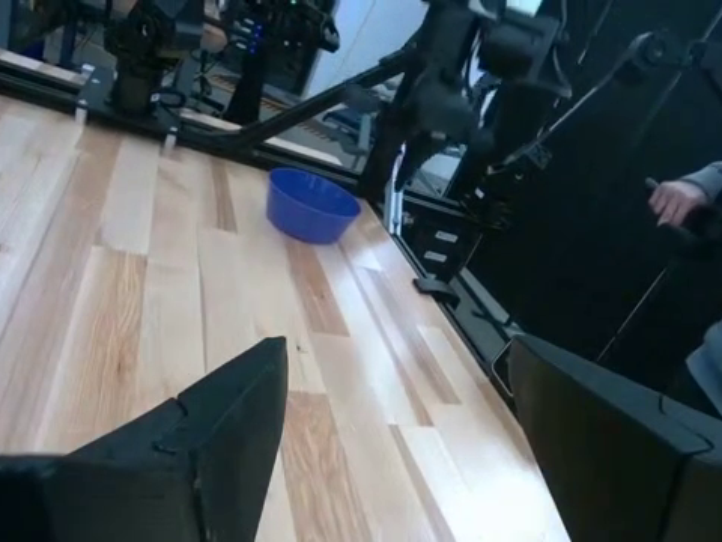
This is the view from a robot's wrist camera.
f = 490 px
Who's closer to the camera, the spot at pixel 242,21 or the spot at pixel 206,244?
The spot at pixel 206,244
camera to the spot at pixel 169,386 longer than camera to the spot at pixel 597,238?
Nope
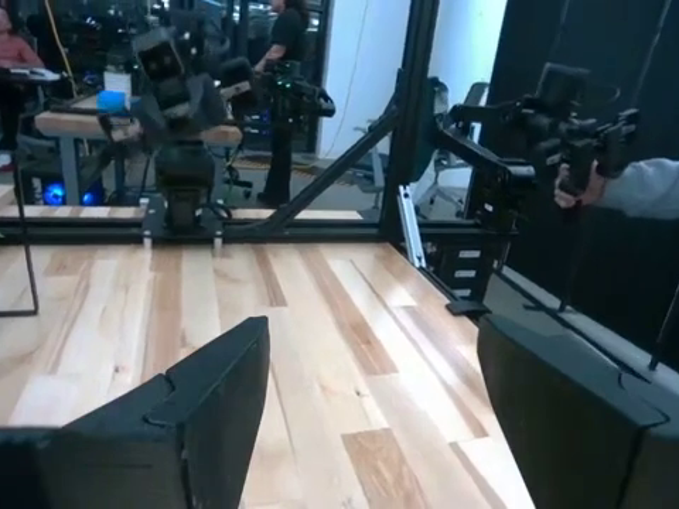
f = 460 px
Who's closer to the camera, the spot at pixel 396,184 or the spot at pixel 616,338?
The spot at pixel 396,184
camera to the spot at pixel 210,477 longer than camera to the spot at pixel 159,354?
Nope
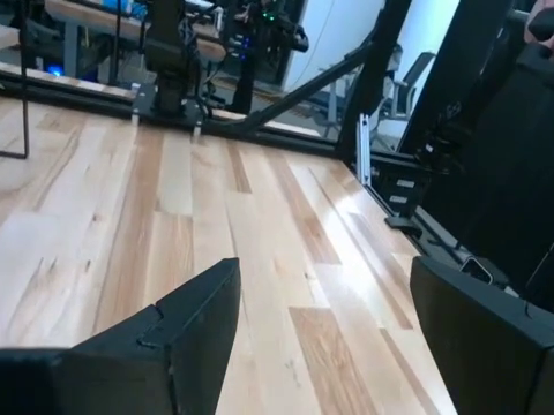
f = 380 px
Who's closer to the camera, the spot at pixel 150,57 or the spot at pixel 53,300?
The spot at pixel 53,300
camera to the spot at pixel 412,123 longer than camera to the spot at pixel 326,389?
Yep
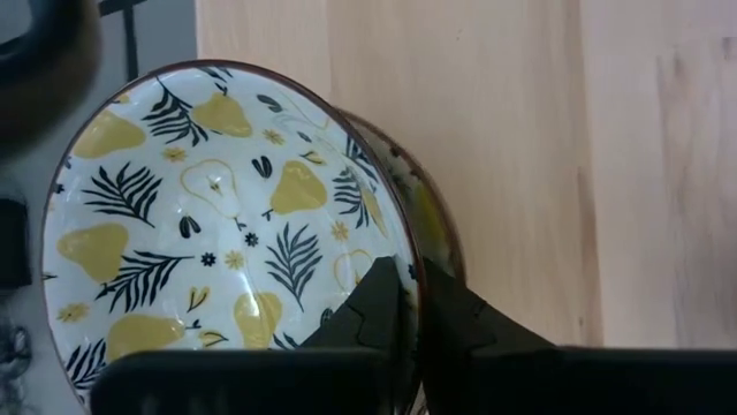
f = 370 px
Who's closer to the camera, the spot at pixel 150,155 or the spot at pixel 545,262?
The spot at pixel 150,155
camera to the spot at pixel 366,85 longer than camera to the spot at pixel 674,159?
Nope
